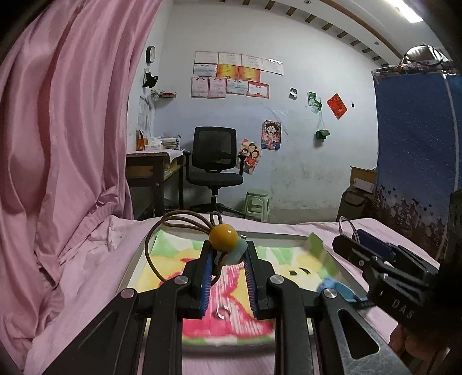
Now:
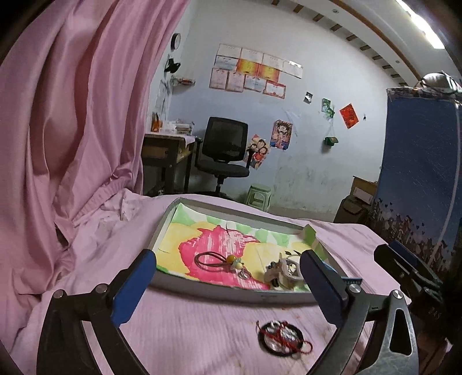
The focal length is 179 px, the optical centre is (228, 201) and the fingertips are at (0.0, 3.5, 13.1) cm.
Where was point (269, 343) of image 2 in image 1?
out of view
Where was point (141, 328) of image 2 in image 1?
out of view
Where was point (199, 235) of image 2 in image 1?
[183, 268]
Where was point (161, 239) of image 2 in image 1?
[137, 279]
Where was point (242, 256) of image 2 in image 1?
[237, 288]
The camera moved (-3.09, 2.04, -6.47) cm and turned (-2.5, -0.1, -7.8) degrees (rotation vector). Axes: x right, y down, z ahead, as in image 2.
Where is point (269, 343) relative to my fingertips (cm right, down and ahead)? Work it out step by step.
Same point in image 1: out of view, so can't triangulate
Depth by eye ≈ 14.5 cm
Right of the camera ≈ 4.5 cm
Down from the camera ≈ 15.7 cm
From the fingertips = (right, down, depth) - fingertips = (4.5, 15.7, 14.5) - (0.0, 3.5, 13.1) = (4.5, 12.2, 1.4) cm
Would the fingertips close on that exact spot? no
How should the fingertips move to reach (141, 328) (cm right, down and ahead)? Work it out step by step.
Same point in image 1: out of view, so can't triangulate
Depth by eye ≈ 13.2 cm
Right of the camera ≈ -8.9 cm
Down from the camera ≈ 13.1 cm
From the fingertips = (right, down, depth) - fingertips = (-8.9, 13.1, 13.2) - (0.0, 3.5, 13.1) = (-8.9, 9.6, 0.1) cm
Would the fingertips close on that exact spot? no
